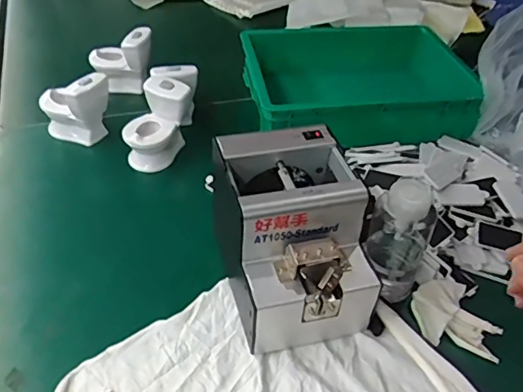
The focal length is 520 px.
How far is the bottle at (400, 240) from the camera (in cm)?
55.7
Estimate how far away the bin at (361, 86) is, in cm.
86.2
